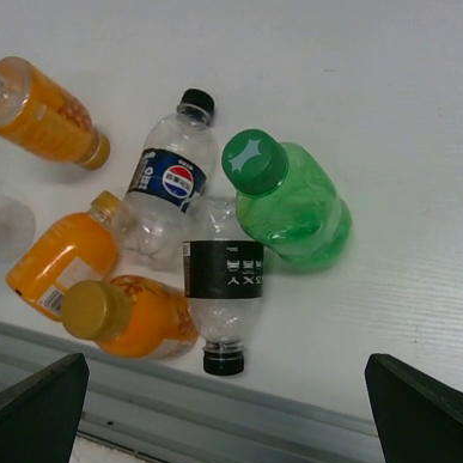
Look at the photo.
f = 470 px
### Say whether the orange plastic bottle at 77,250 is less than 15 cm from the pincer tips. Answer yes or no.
No.

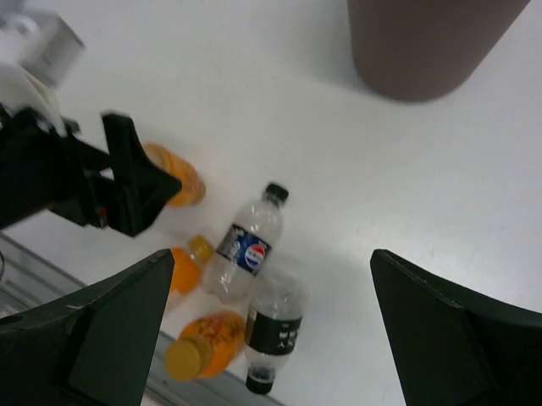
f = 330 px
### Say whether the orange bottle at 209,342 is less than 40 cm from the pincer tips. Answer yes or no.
Yes.

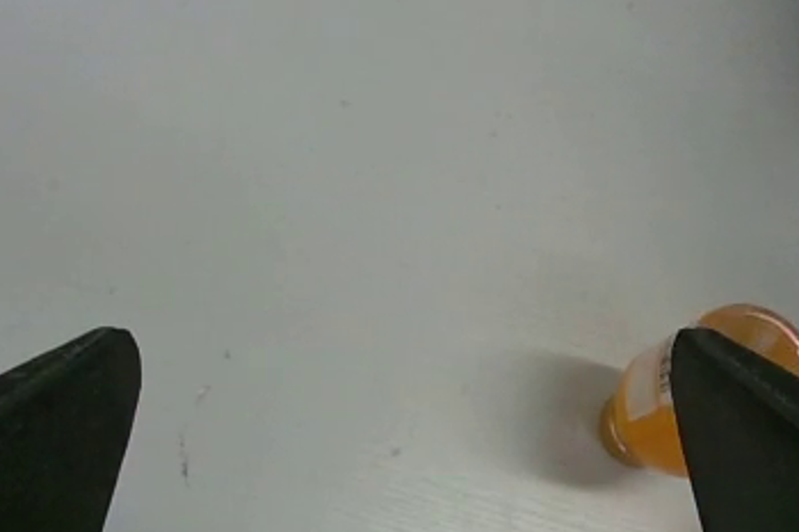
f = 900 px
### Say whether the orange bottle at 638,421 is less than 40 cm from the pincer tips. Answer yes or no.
Yes.

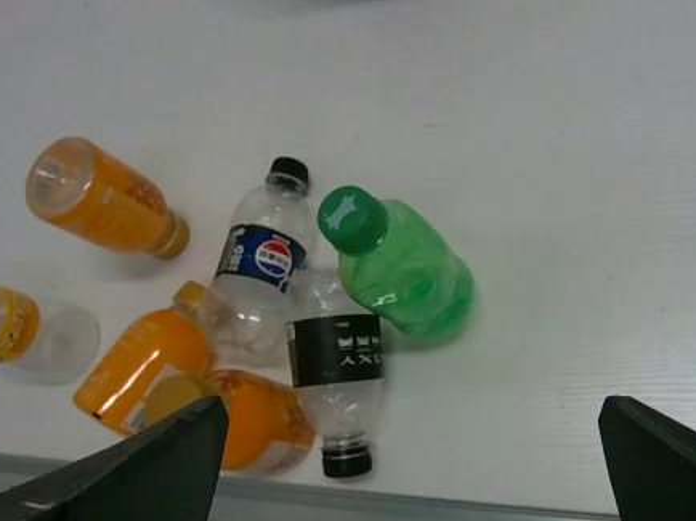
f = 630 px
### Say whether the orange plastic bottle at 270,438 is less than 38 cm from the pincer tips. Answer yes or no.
Yes.

